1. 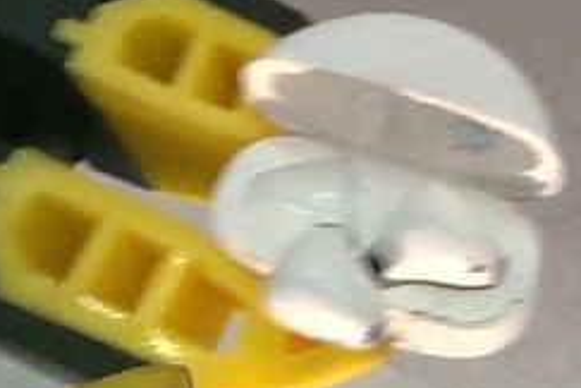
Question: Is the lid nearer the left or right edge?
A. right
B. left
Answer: A

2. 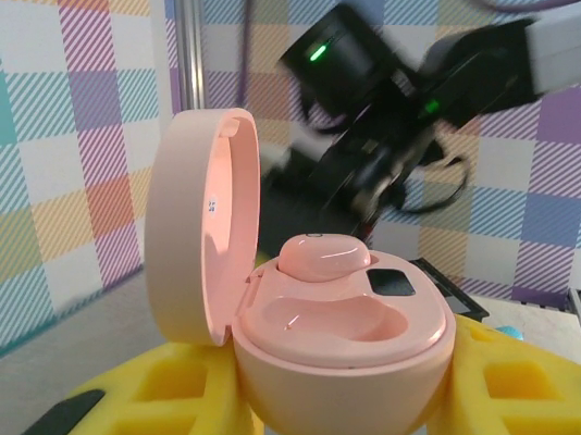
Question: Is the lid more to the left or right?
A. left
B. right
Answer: A

